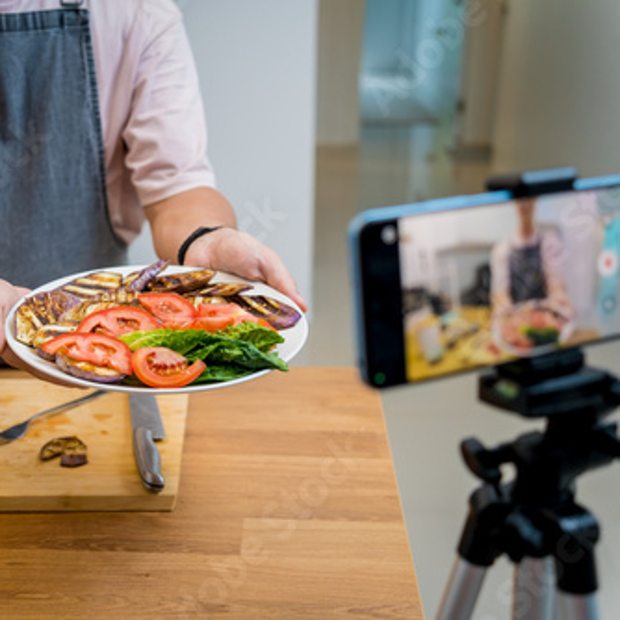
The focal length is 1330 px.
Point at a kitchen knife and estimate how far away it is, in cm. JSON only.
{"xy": [147, 439], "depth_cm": 111.0}
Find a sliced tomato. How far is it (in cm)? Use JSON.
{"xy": [91, 349], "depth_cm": 99.6}
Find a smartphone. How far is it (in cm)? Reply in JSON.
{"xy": [498, 275], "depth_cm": 80.4}
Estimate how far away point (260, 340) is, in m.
1.014
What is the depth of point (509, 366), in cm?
82.3
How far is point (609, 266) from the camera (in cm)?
83.4
